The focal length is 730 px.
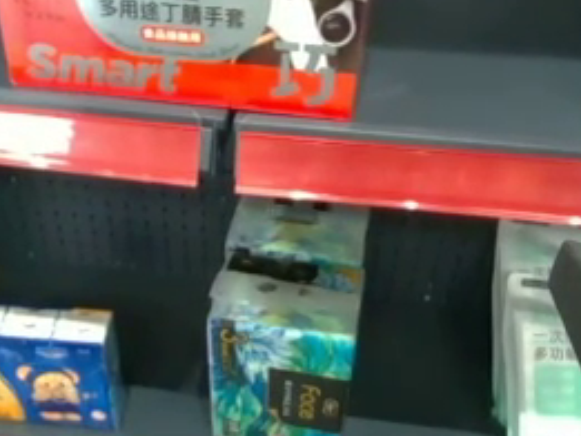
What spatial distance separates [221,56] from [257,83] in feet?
0.093

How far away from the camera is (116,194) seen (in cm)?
87.3

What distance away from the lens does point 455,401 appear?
0.814 metres

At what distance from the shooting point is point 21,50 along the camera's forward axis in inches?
19.08

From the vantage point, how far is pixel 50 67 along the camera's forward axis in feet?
1.606

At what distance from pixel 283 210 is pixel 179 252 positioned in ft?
0.714

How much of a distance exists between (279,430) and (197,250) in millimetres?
281

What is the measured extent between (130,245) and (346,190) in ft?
1.637

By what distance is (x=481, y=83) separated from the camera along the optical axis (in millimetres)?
540

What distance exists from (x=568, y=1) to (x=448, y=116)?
24.1 cm

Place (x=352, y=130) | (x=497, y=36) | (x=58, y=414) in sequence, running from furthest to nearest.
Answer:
(x=58, y=414) → (x=497, y=36) → (x=352, y=130)

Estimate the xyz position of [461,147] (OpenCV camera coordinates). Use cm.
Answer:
(10.5, -4.2, 46.9)

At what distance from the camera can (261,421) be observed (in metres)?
0.706

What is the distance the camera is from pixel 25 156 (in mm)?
485

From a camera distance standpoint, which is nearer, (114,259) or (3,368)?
(3,368)

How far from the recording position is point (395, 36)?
0.601 metres

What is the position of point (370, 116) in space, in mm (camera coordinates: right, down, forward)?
(52, -65, 494)

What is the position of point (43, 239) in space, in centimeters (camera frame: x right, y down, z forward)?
(-31.6, 2.7, 92.3)

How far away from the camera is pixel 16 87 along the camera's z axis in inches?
19.45

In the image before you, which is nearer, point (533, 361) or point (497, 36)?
point (497, 36)

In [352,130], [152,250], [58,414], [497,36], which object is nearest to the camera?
[352,130]

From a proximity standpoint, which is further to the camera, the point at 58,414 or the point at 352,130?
the point at 58,414

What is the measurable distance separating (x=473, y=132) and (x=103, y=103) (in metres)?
0.239
